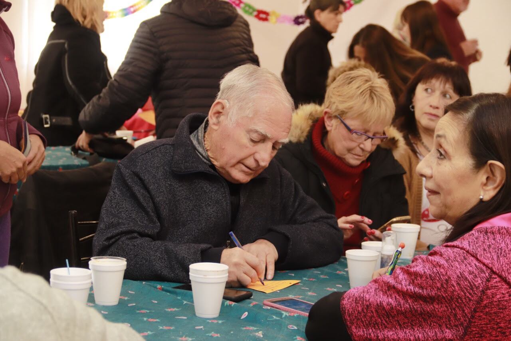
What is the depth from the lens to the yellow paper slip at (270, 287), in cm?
184.3
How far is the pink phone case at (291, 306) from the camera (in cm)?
159.0
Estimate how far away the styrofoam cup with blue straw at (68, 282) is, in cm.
138.4
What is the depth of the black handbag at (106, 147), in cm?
371.9
